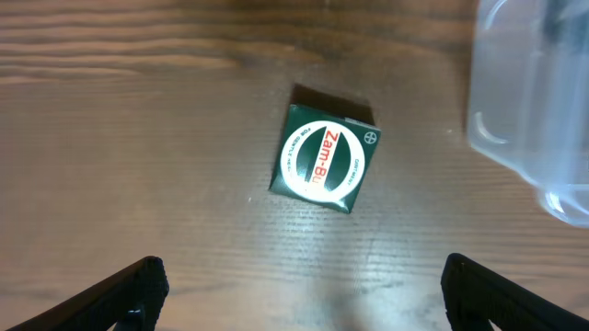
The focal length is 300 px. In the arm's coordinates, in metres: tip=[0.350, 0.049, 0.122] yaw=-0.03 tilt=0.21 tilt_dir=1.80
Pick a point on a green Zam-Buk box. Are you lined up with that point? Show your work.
Green Zam-Buk box: at (329, 142)
Where the gripper would land: (304, 175)
Gap right in the picture ≈ 0.016 m
Gap up in the picture ≈ 0.023 m
Picture right, in the arm's axes = (cos(yaw), sin(yaw)) = (cos(-0.03), sin(-0.03)) = (1.000, -0.030)
Picture up, in the arm's axes = (-sin(yaw), cos(yaw)) = (0.030, 1.000)
Move = gap right · picture right + gap up · picture up = 0.016 · (1.000, -0.030) + 0.023 · (0.030, 1.000) = (0.017, 0.023) m
Goal = tip + move = (0.350, 0.049) + (0.017, 0.023) = (0.367, 0.072) m
Distance to move = √(0.017² + 0.023²) = 0.029 m
Lined up (within 0.02 m)? 0.029 ≥ 0.02, so no
